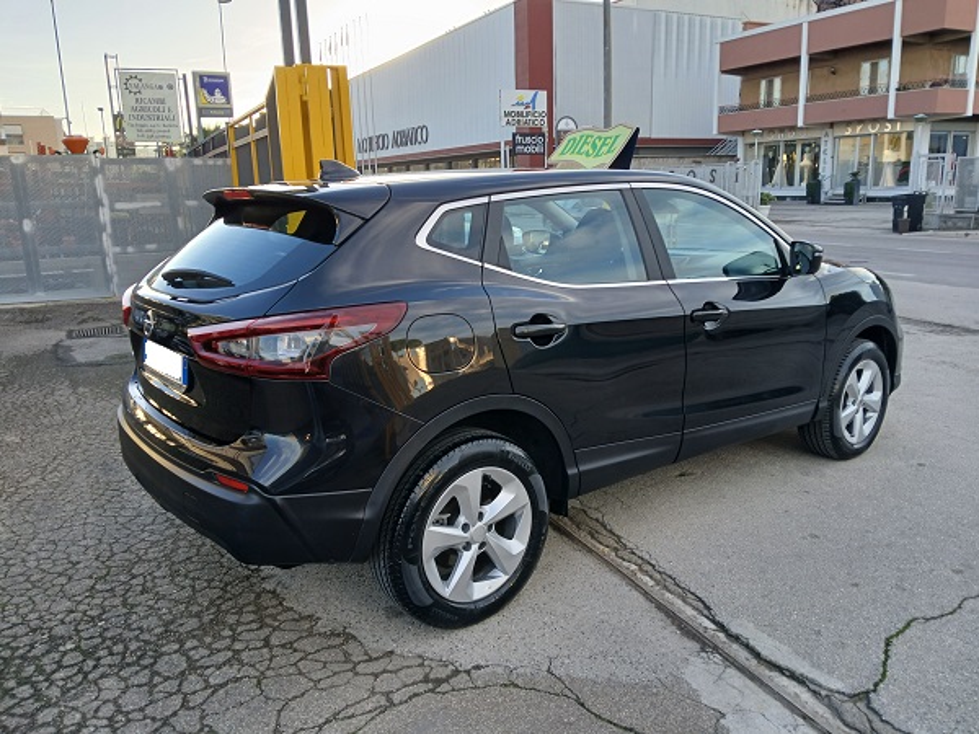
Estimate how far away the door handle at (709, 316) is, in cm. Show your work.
Edge pixels: (689, 315), (729, 315)
Real span ~ 16.6 cm
Apparent span = 729 - 689 = 40 px
Focal length ~ 730 px
Depth = focal length * real span / apparent span = 730 * 16.6 / 40 = 303.0 cm
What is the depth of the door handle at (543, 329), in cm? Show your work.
Edge pixels: (512, 331), (566, 329)
Real span ~ 18.3 cm
Apparent span = sqrt((566 - 512)**2 + (331 - 329)**2) = 54 px
Depth = focal length * real span / apparent span = 730 * 18.3 / 54 = 247.4 cm
